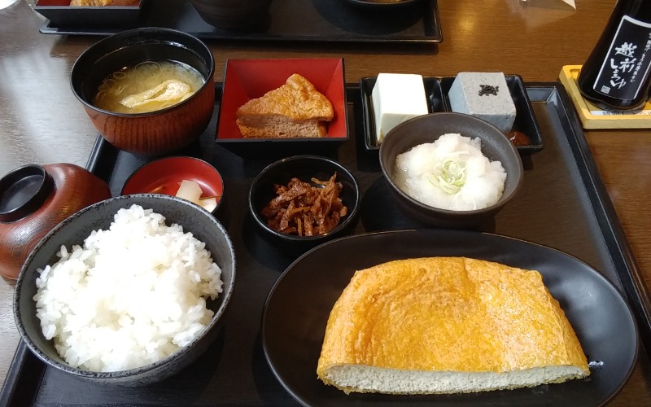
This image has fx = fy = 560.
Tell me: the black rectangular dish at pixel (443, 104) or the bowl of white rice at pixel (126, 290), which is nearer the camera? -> the bowl of white rice
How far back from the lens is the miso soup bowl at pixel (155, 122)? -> around 39.2 centimetres
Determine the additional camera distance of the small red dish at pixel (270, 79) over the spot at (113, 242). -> around 13.8 centimetres
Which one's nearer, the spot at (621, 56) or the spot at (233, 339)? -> the spot at (233, 339)
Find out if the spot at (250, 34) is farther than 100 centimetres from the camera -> no
